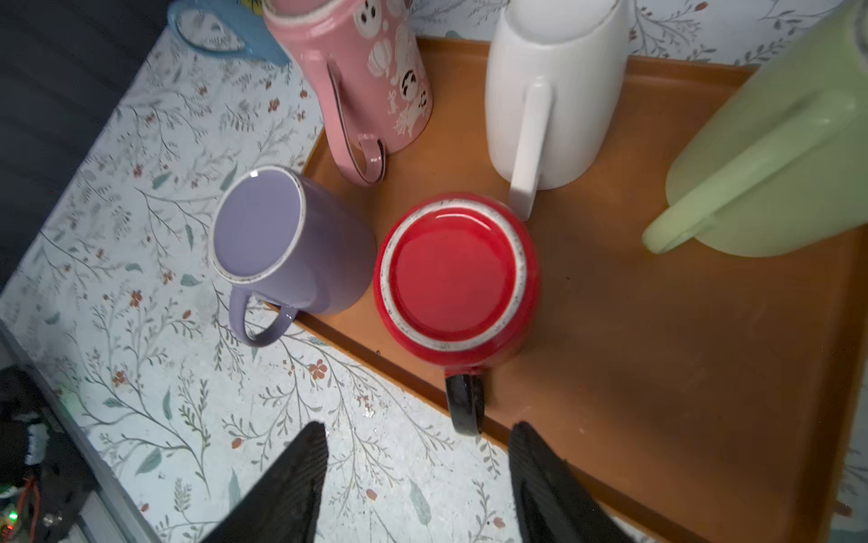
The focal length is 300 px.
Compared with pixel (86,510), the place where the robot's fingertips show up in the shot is higher.
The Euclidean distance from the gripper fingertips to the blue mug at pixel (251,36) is 36.7 cm.
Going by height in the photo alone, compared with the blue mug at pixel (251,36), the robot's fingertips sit lower.
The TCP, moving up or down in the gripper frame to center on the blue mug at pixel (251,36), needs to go 14.3 cm up.
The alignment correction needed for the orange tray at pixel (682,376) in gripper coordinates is 15.0 cm to the right and 4.2 cm down.
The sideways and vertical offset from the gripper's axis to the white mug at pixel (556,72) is 6.3 cm to the right and 10.0 cm up.
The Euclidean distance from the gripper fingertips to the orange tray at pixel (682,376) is 17.0 cm.
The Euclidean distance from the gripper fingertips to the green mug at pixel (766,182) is 18.1 cm.
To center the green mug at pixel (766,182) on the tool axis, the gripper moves 15.3 cm to the right and 5.9 cm up.
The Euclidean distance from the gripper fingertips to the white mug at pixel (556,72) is 15.8 cm.
